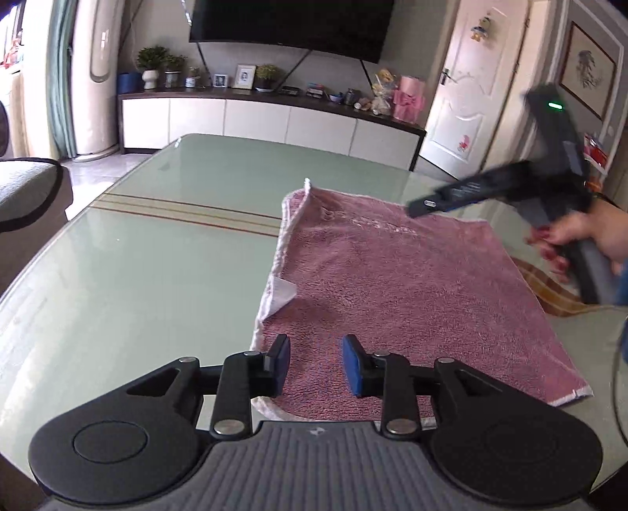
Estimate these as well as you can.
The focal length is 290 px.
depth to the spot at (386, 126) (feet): 4.8
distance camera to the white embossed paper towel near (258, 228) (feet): no white embossed paper towel in view
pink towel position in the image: (400, 283)
